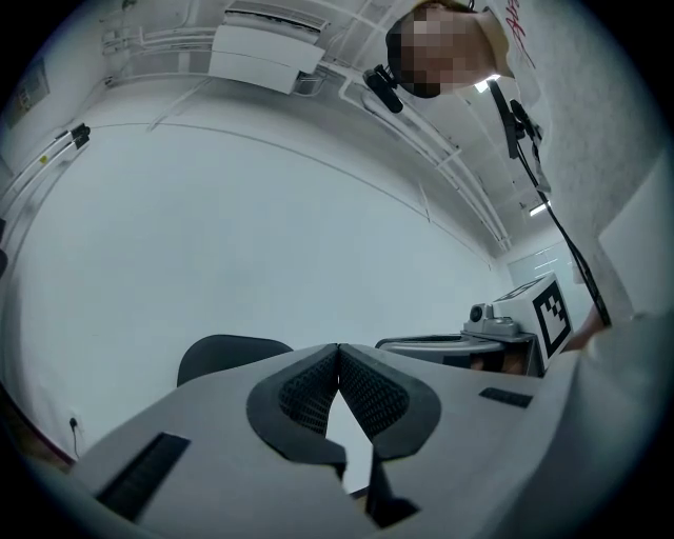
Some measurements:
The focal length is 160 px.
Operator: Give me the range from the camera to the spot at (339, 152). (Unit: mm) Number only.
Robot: 1224
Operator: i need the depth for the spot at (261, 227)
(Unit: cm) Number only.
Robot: 71.1
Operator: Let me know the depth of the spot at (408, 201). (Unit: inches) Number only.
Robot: 57.8
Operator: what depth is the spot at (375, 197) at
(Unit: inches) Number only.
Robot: 47.8
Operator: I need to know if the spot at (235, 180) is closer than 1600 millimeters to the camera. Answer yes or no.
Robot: yes
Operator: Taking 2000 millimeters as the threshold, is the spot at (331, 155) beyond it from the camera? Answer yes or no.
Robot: no
